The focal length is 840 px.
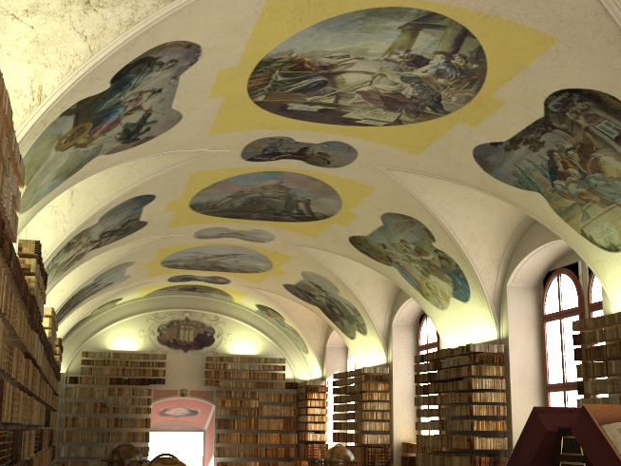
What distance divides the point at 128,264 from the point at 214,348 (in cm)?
1016

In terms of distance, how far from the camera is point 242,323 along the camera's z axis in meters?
36.5

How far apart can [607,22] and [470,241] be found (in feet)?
29.6

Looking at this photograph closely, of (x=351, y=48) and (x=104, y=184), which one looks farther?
(x=104, y=184)

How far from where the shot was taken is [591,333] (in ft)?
49.6

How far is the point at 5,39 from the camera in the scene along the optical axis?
987 centimetres

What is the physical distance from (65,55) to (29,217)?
14.1ft

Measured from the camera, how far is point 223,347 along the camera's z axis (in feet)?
118

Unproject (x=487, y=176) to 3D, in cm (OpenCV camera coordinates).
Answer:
(347, -111, 1661)

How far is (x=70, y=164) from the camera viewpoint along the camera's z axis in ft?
43.6

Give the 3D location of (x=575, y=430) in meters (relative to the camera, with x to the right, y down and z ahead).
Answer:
(1.91, 1.42, 6.07)

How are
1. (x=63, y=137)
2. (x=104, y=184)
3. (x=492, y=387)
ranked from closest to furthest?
(x=63, y=137)
(x=104, y=184)
(x=492, y=387)

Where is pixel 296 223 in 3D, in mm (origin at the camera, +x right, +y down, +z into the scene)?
(-395, -273, 23261)

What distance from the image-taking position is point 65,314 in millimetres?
27880

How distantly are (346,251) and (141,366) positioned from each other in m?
13.6

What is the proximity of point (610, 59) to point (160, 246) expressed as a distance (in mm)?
16410

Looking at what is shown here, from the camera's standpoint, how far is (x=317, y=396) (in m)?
34.5

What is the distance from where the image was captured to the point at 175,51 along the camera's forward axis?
452 inches

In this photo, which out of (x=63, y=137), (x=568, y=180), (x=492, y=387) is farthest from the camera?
(x=492, y=387)

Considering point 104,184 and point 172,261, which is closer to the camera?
point 104,184

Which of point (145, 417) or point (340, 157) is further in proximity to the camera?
point (145, 417)

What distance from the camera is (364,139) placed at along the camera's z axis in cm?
1674

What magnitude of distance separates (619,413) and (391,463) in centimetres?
2178
